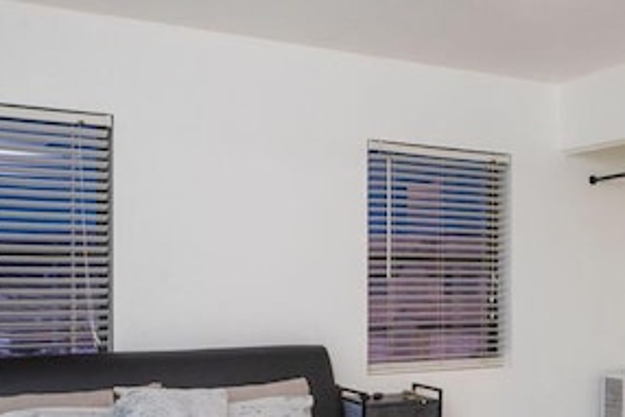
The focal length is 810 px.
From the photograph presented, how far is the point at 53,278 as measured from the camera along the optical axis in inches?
157

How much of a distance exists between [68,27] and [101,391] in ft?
5.56

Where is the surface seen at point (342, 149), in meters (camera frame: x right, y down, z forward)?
(0.17, -0.32, 4.55)

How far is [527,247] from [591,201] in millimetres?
611

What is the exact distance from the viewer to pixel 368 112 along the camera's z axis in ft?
15.2

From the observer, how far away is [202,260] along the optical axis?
13.8ft

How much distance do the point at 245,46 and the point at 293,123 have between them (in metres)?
0.45

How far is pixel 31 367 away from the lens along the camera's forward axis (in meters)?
3.63

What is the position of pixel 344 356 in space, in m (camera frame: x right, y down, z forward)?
(0.18, 0.82, 4.47)

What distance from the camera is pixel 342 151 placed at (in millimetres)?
4551

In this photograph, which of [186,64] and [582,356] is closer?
[186,64]

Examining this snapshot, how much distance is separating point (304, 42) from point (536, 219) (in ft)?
5.95

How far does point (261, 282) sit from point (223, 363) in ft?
1.86

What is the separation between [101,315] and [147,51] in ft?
4.24

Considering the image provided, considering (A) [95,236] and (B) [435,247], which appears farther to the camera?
(B) [435,247]

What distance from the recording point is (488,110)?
495 cm

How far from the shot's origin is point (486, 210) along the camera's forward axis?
16.4 feet

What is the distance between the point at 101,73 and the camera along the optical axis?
4108 millimetres

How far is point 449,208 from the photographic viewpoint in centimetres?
488

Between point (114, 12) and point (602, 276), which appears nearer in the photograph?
point (114, 12)

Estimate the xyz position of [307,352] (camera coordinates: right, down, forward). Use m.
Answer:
(-0.02, 0.72, 4.08)
